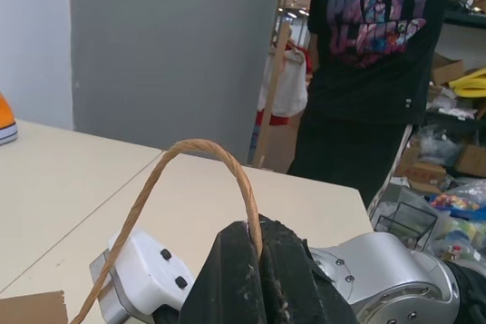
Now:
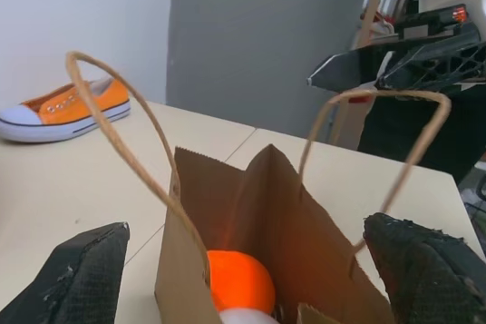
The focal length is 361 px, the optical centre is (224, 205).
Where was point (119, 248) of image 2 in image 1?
on the gripper
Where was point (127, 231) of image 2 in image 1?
on the gripper
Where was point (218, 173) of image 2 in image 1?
moved
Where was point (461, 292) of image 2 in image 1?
on the gripper
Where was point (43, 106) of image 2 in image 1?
out of view
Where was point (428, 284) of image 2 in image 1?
on the gripper
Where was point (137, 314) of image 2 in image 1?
out of view
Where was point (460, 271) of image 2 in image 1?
on the gripper
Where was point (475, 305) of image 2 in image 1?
on the gripper
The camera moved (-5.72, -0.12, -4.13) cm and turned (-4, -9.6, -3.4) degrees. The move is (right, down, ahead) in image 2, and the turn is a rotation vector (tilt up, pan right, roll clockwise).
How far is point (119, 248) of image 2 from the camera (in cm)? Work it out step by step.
Match in image 1: it moves with the camera, so can't triangulate
Depth by eye ~ 9.4 cm
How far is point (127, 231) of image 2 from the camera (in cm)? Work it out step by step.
Match in image 1: it moves with the camera, so can't triangulate
Depth by eye ~ 10.3 cm
